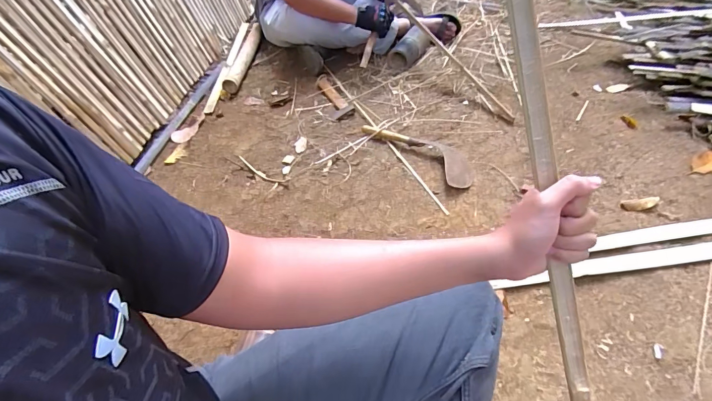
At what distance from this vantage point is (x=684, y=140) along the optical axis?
1.131 meters

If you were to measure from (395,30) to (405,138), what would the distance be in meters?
0.691

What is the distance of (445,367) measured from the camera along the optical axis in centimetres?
48.1

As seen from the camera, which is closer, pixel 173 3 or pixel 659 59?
pixel 659 59

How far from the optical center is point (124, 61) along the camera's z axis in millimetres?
1260

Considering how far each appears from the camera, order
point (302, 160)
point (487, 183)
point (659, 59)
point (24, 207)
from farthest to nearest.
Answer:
point (659, 59), point (302, 160), point (487, 183), point (24, 207)

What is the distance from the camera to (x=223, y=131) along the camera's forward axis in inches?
51.90

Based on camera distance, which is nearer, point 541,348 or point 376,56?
point 541,348

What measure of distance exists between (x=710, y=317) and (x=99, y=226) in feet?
3.370

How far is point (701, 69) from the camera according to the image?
123.7 centimetres

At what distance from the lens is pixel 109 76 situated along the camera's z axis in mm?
1188

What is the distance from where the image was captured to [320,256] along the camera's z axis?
1.312 ft

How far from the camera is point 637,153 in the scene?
110.7 cm

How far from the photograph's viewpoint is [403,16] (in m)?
1.634

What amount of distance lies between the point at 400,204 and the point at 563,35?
4.079 ft

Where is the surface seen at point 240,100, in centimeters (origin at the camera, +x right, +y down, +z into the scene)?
(-44.4, -38.5, 149.8)

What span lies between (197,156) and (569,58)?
1450 millimetres

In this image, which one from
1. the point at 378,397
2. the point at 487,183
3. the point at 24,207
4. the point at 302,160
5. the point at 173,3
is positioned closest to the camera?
the point at 24,207

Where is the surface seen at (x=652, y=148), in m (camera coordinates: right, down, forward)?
(0.856, -0.151, 1.122)

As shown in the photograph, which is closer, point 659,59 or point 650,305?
point 650,305

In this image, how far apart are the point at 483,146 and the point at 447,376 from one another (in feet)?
2.743

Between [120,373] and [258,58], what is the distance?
1.698 metres

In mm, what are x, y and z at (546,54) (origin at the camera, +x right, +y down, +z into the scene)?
(767, -587, 1568)
